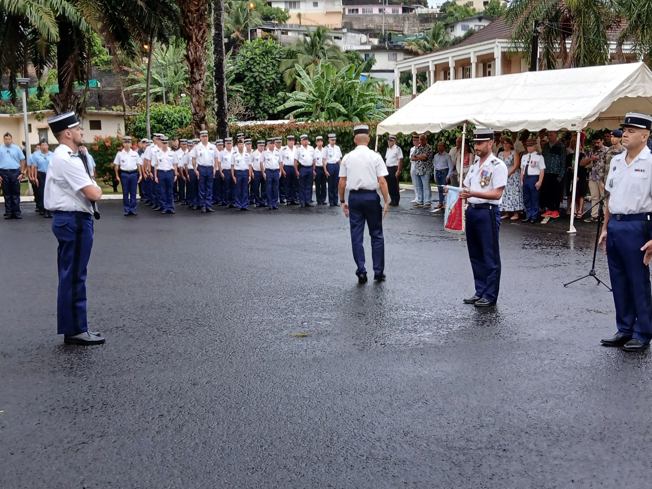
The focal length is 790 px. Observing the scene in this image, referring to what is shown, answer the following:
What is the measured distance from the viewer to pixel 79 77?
949 inches

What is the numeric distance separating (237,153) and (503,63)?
2457 centimetres

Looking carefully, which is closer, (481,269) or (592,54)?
(481,269)

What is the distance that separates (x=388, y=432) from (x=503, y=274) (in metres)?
5.87

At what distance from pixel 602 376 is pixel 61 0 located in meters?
17.9

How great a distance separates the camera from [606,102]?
15.0 metres

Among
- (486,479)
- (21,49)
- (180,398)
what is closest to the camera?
(486,479)

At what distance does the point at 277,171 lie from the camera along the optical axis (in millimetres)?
20765

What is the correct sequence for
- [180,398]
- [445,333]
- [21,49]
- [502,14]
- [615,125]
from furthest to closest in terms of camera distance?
1. [502,14]
2. [21,49]
3. [615,125]
4. [445,333]
5. [180,398]

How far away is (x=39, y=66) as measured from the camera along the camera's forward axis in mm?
23195

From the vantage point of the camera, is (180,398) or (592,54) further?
(592,54)

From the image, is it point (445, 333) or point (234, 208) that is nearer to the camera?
point (445, 333)

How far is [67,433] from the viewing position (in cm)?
505

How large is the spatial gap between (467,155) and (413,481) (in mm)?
17217

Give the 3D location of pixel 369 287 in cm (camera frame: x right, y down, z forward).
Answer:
(53, 52, 968)

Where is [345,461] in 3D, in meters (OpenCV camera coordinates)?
(0.11, 1.23, 4.58)

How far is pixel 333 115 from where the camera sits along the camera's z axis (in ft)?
125

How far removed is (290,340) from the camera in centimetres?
722

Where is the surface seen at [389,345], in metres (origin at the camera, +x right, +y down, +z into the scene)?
(0.56, 0.88, 7.01)

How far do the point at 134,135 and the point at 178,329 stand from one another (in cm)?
3246

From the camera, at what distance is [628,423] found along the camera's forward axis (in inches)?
202

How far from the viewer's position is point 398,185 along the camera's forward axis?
68.0ft

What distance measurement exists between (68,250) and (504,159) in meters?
11.1
